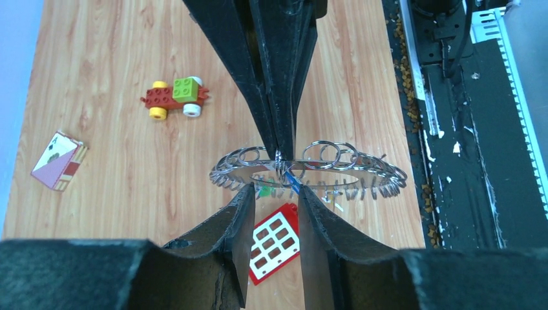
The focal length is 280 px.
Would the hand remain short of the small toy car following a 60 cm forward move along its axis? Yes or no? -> No.
